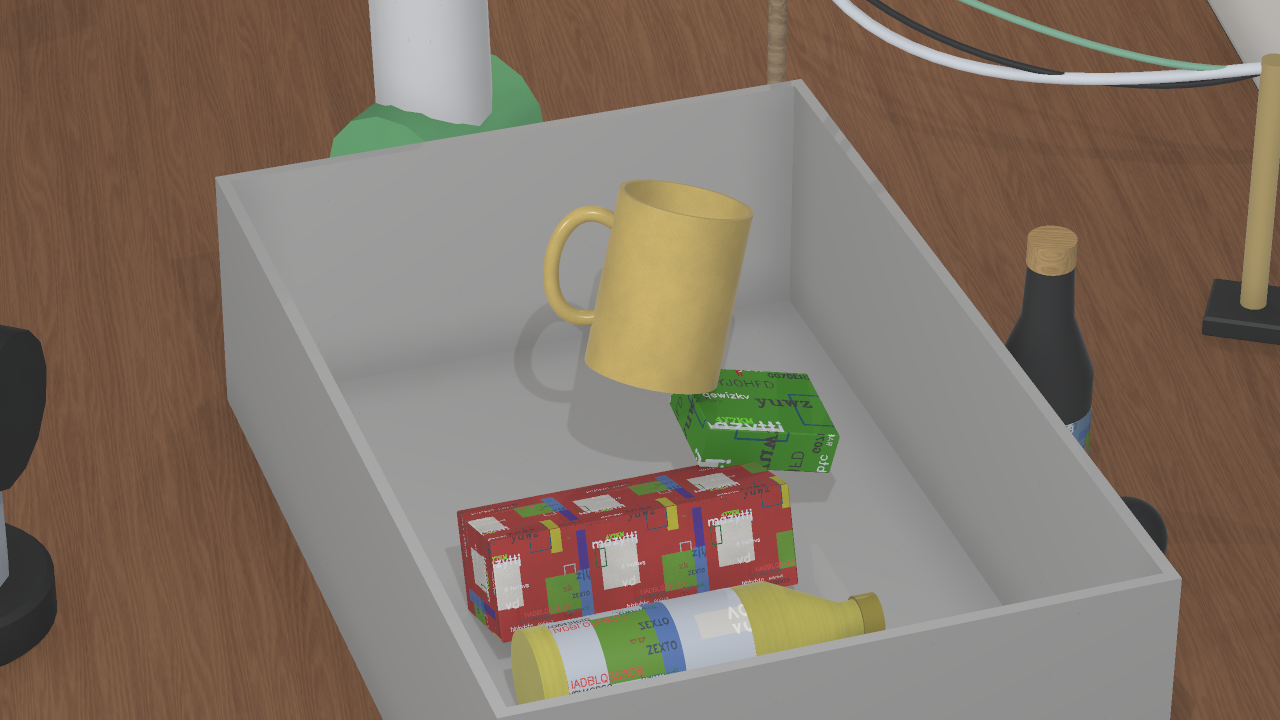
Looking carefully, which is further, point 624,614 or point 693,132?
point 693,132

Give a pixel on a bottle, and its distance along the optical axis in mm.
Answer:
(680, 636), 2649 mm

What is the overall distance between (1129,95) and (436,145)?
25.12 inches

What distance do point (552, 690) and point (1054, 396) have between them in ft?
1.19

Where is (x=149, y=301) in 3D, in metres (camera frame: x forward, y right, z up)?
(3.082, -0.334, 0.040)

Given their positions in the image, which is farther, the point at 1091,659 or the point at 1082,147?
the point at 1082,147

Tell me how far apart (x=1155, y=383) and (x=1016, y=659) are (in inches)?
20.76

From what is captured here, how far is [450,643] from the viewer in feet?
8.15

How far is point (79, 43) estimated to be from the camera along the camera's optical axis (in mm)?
3388

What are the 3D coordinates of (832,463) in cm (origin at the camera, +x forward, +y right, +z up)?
(291.4, 12.4, -6.7)

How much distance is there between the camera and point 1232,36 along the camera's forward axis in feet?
11.28

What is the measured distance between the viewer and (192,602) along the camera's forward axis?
9.150 ft

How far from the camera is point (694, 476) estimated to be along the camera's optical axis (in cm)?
278.0

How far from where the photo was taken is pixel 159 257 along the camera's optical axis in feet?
10.27

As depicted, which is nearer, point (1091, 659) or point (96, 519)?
point (1091, 659)

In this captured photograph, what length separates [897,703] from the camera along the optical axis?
2.50 m

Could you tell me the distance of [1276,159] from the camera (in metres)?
2.99

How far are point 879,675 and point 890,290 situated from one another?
0.45 meters

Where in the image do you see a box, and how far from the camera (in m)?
(625, 544), 2.719 m
